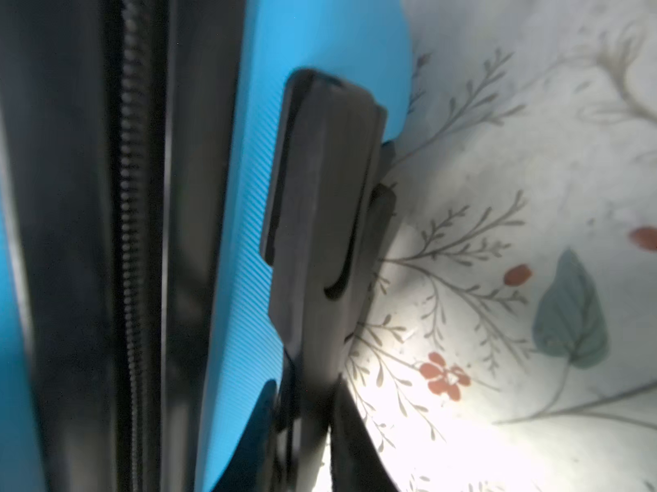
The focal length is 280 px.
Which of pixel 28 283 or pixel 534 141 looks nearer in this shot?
pixel 28 283

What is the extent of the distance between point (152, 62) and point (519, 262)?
11.6 cm

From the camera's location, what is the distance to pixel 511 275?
100mm

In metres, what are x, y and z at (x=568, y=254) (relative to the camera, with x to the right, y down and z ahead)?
(0.071, 0.002, 0.089)

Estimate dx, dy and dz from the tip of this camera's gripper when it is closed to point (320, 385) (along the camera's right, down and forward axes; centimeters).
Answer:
(0.6, -1.3, -1.8)

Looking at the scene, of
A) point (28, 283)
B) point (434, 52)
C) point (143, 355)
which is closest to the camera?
point (28, 283)

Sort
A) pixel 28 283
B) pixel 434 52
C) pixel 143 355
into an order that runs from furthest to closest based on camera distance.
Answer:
pixel 434 52 → pixel 143 355 → pixel 28 283

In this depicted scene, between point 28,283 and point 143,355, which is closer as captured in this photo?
point 28,283

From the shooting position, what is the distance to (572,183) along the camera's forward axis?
0.284ft

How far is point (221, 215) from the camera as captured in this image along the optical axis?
0.073 metres

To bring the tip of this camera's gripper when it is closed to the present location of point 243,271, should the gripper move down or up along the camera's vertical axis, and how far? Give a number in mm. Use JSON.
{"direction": "up", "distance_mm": 42}

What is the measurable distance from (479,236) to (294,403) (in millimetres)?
83

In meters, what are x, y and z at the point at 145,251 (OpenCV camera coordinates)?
(-0.048, 0.001, 0.068)

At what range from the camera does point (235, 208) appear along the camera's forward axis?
73mm

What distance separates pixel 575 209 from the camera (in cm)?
8.7

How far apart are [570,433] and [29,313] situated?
152mm

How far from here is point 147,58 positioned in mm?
52

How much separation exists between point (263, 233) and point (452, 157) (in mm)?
79

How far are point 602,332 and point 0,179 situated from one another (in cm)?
15.0

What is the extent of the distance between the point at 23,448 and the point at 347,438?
0.084 metres

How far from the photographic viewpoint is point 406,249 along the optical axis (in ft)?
0.414

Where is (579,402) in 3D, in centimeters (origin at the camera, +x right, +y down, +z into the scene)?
(7.5, 4.4, 9.1)

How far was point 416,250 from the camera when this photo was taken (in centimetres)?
12.3

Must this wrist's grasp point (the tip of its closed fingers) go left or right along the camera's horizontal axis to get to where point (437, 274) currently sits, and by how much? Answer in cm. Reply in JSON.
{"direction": "right", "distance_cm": 5.3}

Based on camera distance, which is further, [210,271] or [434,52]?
[434,52]

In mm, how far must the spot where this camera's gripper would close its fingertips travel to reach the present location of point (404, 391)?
61

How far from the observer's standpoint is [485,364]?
108 mm
